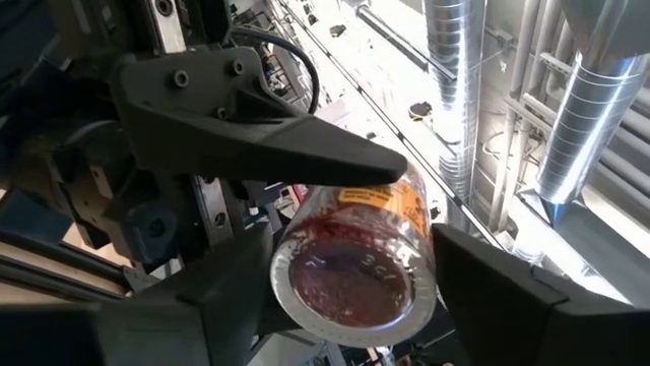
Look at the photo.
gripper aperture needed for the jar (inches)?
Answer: Something like 1.6 in.
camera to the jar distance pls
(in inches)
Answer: That's 3.1 in.
